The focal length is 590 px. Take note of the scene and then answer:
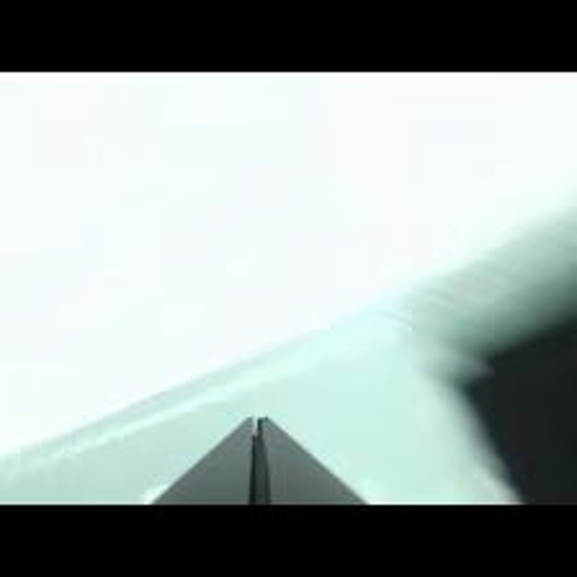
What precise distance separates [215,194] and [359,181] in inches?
4.65

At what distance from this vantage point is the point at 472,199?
0.369 m

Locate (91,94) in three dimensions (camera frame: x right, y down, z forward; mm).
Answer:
(-137, -195, 509)

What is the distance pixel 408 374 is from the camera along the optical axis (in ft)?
1.305

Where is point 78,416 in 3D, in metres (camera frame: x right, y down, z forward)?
(-0.163, 0.090, 0.559)

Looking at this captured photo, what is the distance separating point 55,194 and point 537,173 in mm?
401

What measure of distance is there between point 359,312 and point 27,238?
0.339 m

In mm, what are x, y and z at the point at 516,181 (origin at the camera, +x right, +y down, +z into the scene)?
(160, -84, 356)

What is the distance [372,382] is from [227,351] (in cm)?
12.0

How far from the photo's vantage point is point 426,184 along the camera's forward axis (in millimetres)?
382

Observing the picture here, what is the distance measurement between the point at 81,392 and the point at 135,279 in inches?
5.00

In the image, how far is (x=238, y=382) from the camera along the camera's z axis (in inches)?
18.39

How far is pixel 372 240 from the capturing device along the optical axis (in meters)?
0.404

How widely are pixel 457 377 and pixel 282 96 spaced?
0.758 ft

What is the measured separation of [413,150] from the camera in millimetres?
385

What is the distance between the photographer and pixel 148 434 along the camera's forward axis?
518 millimetres

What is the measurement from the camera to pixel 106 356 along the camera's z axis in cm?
53.6

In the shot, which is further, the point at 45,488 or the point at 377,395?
the point at 45,488

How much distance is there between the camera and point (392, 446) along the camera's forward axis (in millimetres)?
406

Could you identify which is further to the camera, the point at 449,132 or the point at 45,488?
the point at 45,488
